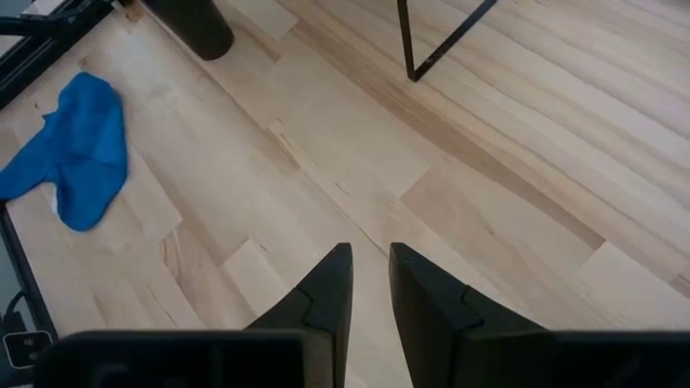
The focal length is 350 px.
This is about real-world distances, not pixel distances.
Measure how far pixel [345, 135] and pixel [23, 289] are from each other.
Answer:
44.3 centimeters
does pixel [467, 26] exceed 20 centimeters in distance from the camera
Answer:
yes
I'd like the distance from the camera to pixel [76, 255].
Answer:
43.0 centimeters
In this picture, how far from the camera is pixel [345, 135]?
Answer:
38.9 centimeters
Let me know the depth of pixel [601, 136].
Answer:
32.2 centimeters
